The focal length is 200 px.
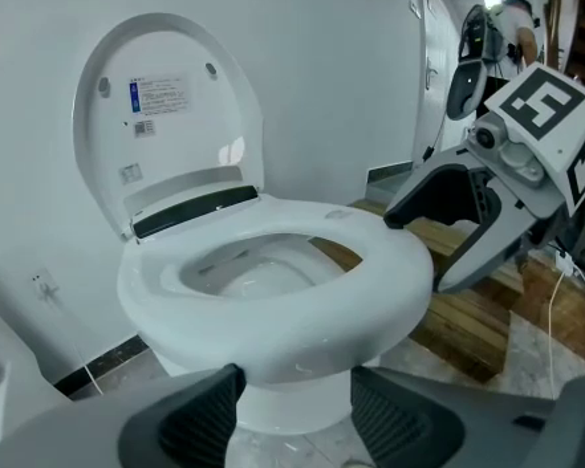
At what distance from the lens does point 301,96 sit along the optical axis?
760 mm

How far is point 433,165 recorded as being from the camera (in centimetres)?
17.9

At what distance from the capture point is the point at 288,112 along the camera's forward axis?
2.463ft

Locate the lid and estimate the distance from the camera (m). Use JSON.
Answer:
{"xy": [165, 116], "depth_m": 0.407}

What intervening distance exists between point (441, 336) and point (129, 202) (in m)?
0.968

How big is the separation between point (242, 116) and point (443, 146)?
2.791 m

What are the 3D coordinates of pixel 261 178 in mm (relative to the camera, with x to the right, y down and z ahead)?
(-83, -154, 547)

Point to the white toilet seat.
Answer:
(377,285)

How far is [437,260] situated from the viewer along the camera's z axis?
77.0 cm

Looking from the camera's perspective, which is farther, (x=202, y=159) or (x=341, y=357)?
(x=202, y=159)

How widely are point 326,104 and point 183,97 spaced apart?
655mm

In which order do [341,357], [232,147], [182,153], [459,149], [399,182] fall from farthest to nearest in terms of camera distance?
[399,182], [232,147], [182,153], [459,149], [341,357]

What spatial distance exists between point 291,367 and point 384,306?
0.056 m

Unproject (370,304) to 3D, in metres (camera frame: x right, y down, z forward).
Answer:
(0.040, 0.035, 0.094)

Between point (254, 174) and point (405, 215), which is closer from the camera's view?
point (405, 215)

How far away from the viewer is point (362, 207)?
1.205 metres

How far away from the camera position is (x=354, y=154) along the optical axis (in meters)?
1.123

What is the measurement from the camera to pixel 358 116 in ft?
3.387

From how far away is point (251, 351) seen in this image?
3.24 inches
